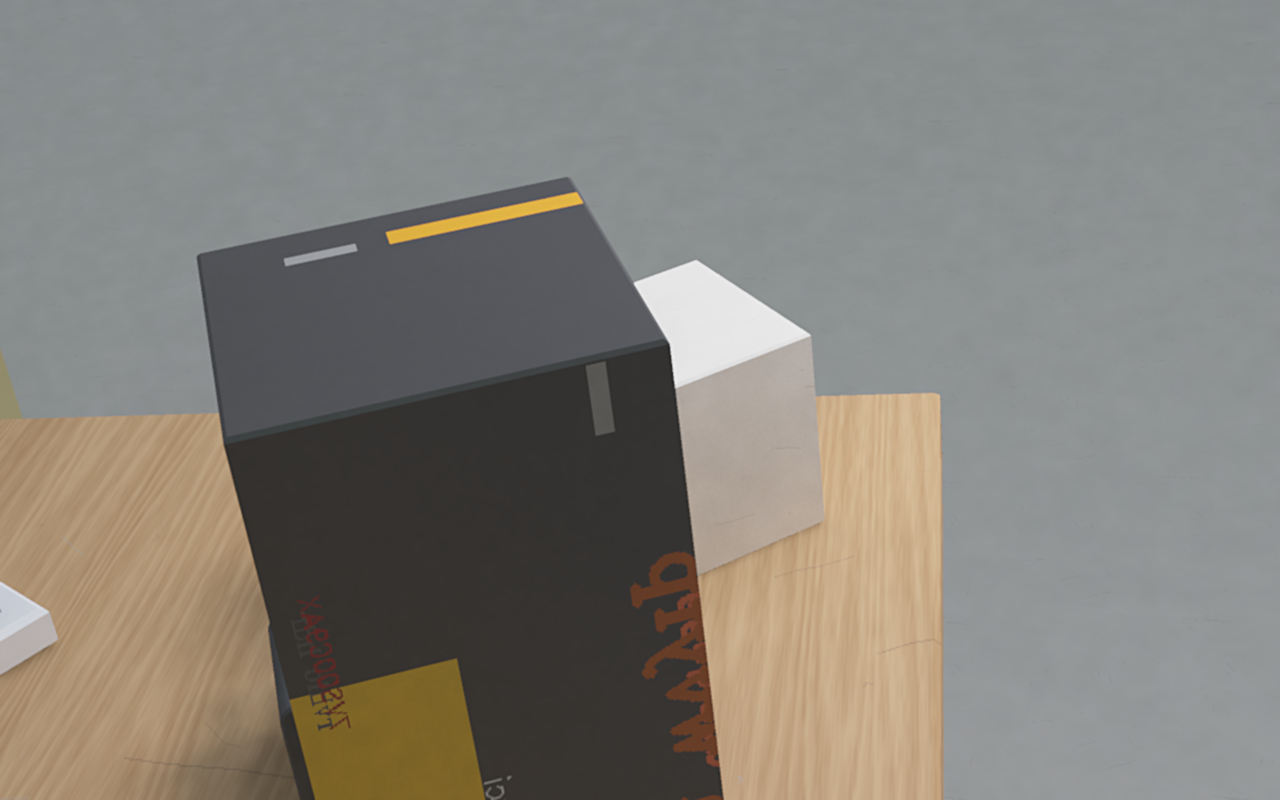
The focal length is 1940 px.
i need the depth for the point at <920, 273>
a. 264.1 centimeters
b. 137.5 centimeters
a
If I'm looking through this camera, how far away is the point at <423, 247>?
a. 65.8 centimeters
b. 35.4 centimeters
b
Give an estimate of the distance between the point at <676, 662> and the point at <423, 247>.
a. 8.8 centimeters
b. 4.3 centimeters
a
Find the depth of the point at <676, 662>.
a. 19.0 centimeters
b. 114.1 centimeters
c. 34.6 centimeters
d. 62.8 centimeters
c
